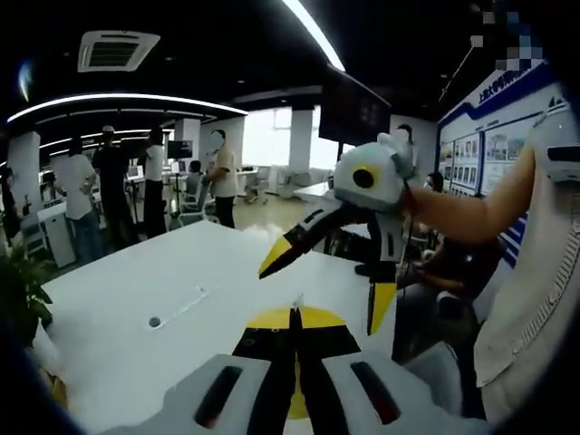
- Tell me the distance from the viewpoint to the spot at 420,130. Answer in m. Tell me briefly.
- Looks like 3.51m.
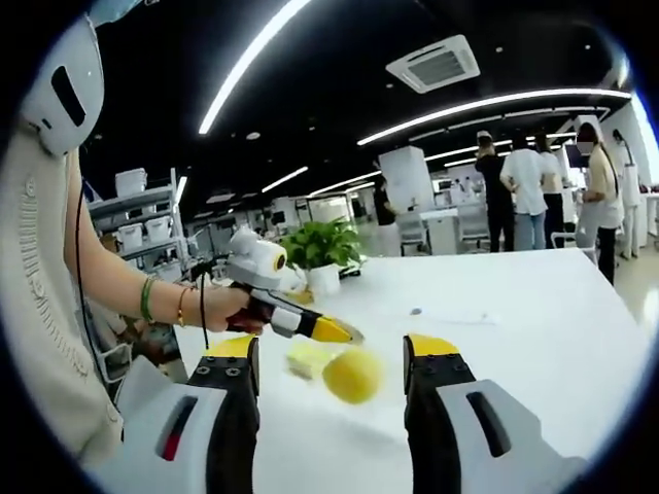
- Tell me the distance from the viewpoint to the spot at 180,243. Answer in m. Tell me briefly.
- Looks like 1.92m.
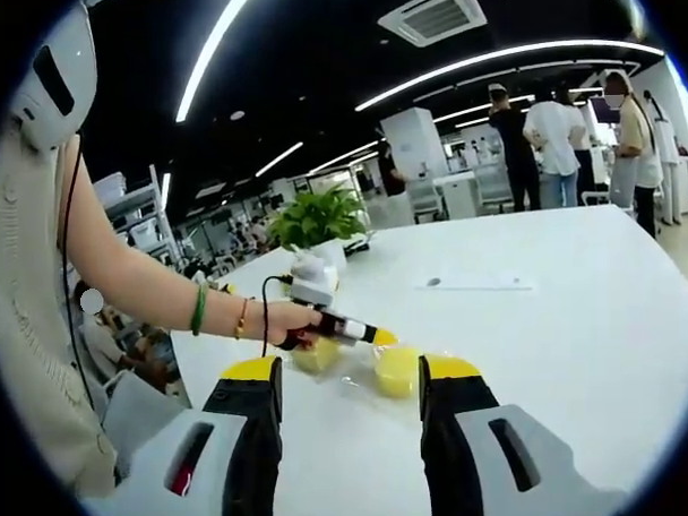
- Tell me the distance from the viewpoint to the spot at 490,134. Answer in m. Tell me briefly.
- Looks like 4.29m.
